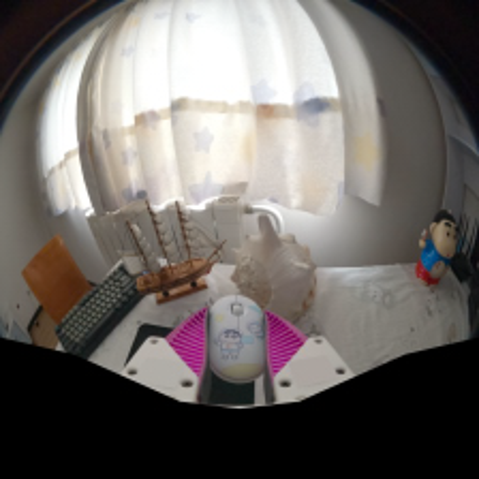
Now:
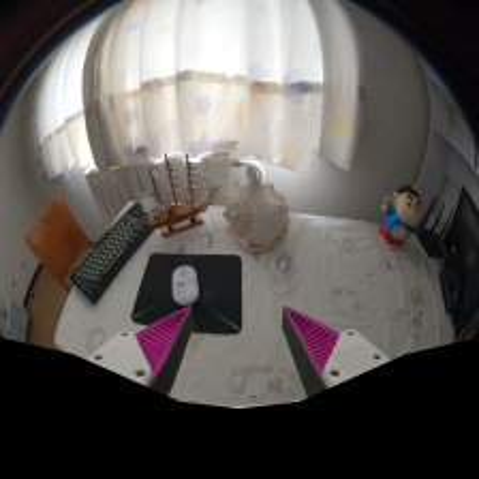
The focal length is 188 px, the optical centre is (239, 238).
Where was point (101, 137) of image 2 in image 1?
[96, 178]
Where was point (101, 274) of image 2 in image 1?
[84, 338]
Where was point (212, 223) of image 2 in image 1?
[218, 288]
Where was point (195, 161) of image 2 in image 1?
[199, 208]
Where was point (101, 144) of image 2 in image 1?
[96, 185]
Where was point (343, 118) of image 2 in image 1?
[366, 141]
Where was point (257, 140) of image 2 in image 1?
[271, 178]
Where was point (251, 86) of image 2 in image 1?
[256, 111]
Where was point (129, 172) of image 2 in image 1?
[128, 219]
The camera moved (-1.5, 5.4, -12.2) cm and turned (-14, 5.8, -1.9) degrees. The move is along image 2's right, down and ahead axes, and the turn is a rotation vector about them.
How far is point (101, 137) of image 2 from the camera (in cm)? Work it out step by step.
In image 1: (96, 178)
Lens distortion: too large to triangulate
Depth by eye ~ 52.4 cm
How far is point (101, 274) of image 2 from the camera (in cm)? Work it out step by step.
In image 1: (84, 338)
Lens distortion: too large to triangulate
Depth by eye ~ 37.3 cm
